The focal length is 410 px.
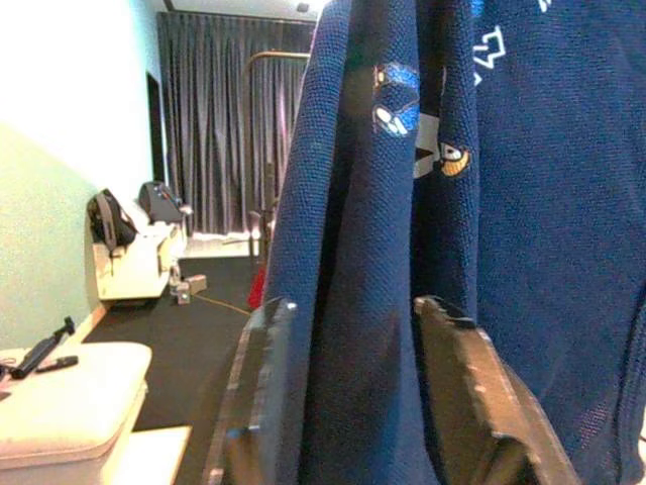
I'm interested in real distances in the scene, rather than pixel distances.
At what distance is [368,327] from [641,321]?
108 mm

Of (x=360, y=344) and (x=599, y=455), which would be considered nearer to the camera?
(x=360, y=344)

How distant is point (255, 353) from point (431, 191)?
0.081m

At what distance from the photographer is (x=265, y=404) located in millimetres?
67

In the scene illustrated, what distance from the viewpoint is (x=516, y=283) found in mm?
133

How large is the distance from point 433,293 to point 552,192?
57mm

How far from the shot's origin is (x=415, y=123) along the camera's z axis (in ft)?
0.405

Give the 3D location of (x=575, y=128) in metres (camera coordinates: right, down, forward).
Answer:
(0.090, -0.041, 0.144)

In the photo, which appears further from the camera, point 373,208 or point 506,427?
point 373,208

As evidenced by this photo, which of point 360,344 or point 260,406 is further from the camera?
point 360,344

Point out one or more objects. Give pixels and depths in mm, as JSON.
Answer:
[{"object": "shirt", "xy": [353, 304], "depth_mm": 106}]

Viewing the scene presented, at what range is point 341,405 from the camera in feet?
0.344

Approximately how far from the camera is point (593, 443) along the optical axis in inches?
5.75

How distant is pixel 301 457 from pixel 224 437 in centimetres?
5.4

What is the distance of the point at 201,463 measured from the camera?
0.062m

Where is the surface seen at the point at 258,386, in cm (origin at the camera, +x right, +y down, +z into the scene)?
(-1.1, 2.5, 7.0)

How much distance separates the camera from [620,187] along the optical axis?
0.440 feet

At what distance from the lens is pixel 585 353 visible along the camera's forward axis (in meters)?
0.142
